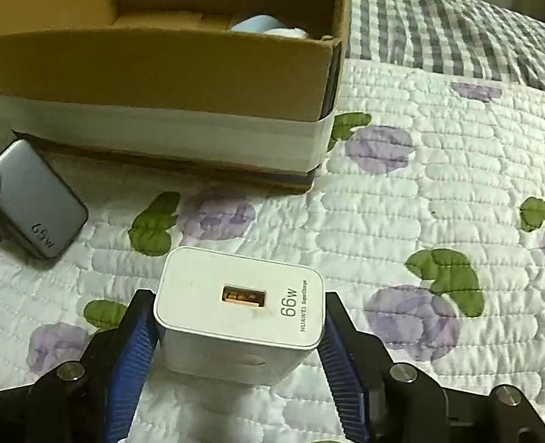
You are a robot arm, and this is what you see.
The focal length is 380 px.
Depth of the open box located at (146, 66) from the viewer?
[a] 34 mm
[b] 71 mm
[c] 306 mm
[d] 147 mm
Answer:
d
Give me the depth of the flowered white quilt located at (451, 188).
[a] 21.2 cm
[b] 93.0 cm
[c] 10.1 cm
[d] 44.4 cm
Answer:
a
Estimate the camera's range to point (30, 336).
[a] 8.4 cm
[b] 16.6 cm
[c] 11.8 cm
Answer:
b
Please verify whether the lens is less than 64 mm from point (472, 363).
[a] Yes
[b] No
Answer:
b
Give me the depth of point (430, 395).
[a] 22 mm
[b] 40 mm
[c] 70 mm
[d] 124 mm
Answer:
c
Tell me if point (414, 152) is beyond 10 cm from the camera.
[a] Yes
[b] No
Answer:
a
